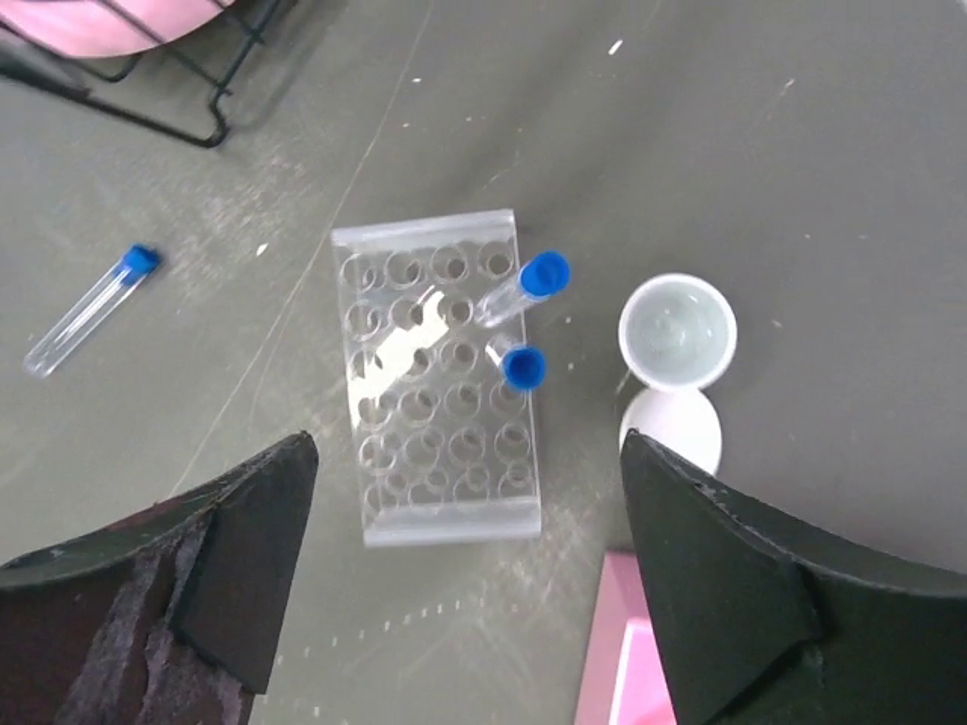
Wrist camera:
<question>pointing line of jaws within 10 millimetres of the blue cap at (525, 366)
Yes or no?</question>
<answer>No</answer>
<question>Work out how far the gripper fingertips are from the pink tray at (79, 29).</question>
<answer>239 millimetres</answer>
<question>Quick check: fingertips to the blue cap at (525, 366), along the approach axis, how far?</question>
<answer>42 millimetres</answer>
